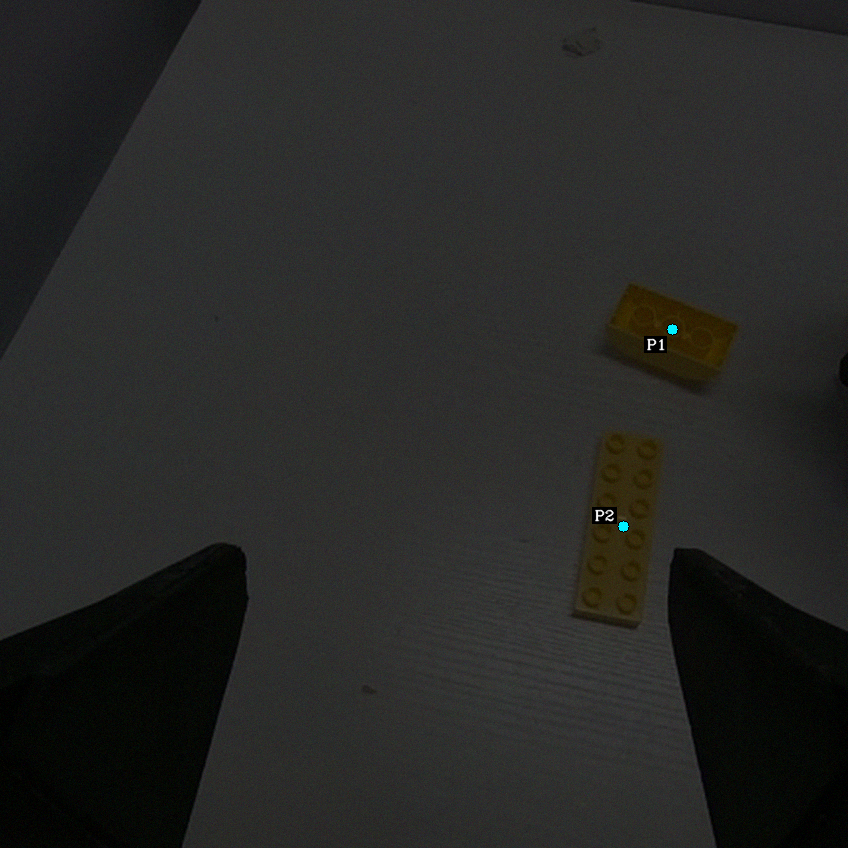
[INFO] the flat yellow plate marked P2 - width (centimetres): 3.2
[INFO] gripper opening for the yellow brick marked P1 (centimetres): 3.9
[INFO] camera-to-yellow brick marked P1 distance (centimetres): 40.9
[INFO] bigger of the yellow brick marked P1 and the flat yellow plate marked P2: flat yellow plate
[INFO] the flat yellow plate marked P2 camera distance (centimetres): 37.4
